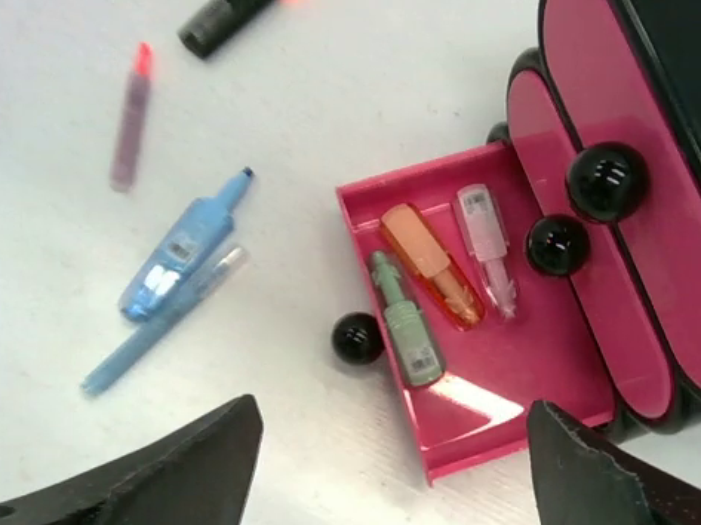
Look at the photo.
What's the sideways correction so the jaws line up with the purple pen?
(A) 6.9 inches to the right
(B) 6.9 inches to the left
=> (B)
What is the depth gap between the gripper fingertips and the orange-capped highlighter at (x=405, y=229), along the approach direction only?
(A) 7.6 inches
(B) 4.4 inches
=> (A)
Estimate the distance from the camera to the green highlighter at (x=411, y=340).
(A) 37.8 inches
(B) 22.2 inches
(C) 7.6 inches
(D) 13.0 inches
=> (D)
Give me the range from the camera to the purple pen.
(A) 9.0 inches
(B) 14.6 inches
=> (B)
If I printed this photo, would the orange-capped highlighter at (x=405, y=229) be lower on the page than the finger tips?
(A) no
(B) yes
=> (A)
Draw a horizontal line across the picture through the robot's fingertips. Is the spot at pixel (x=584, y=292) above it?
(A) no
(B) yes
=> (B)
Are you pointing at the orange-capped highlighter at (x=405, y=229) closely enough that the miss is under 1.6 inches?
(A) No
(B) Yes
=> (A)
